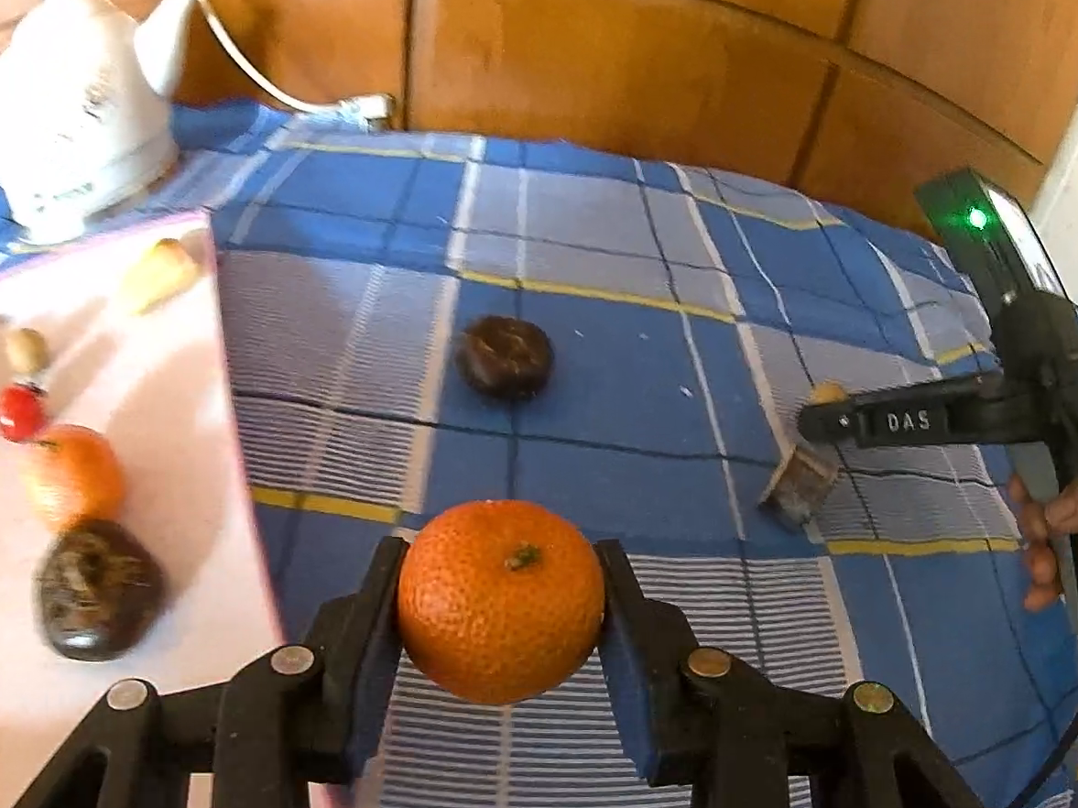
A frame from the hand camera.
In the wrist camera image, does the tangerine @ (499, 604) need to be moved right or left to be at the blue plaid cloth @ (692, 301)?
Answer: right
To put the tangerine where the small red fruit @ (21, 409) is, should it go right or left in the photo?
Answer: left
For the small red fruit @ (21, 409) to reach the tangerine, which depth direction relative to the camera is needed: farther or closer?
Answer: closer
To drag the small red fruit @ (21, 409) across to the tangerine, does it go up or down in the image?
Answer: down
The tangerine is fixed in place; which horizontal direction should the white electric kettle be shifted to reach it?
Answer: right
